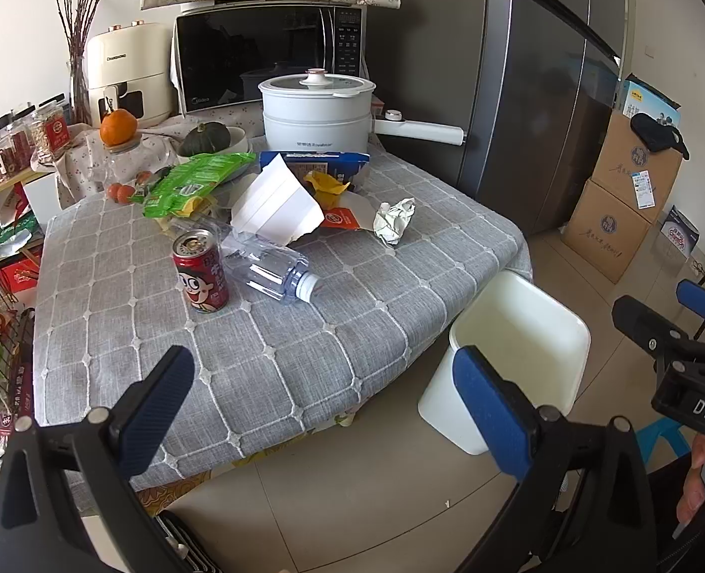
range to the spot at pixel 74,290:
287mm
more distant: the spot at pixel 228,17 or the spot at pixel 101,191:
The spot at pixel 101,191
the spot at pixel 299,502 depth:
476mm
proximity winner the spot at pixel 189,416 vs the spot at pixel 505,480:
The spot at pixel 189,416
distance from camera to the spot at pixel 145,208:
355mm
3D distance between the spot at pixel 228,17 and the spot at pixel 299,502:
955mm
